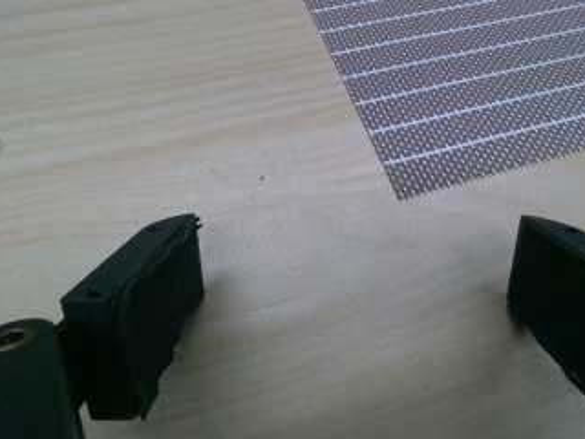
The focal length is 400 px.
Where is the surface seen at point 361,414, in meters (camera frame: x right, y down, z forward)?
(0.016, 0.044, 0.088)

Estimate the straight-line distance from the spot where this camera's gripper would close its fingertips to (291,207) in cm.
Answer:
2.2

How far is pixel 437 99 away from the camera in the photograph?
0.425 feet

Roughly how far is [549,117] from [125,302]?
0.437 feet

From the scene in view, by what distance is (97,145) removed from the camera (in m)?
0.130

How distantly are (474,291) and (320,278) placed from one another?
0.040 meters

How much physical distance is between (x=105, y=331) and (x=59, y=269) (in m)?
0.058

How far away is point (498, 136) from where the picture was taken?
0.397 feet

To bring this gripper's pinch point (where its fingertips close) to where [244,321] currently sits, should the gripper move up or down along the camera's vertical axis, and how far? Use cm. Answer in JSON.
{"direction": "down", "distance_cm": 1.8}

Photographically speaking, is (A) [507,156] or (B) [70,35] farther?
(B) [70,35]

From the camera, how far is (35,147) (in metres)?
0.132

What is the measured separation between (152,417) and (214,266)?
3.8 centimetres

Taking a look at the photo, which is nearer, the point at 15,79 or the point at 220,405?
the point at 220,405

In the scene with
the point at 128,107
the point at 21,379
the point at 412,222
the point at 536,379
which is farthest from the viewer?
the point at 128,107

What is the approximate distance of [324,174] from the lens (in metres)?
0.119

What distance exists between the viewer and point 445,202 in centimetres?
11.2

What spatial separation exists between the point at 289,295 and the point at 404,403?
37 mm

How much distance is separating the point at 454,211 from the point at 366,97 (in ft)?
0.161

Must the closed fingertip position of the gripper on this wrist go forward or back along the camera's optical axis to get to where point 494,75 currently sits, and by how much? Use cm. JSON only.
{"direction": "forward", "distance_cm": 2.1}

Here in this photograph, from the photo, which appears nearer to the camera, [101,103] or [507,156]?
[507,156]

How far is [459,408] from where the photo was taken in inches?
3.43

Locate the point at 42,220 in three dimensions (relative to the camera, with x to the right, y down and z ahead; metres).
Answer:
(-0.071, 0.000, 0.119)

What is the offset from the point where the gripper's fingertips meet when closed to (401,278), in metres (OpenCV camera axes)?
(0.010, 0.008, -0.010)

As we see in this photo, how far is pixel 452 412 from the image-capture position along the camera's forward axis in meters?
0.087

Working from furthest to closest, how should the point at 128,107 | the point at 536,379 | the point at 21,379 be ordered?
1. the point at 128,107
2. the point at 536,379
3. the point at 21,379

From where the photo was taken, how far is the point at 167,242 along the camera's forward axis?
79 mm

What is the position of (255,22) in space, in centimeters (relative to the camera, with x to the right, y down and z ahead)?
(-1.4, -7.6, 15.4)
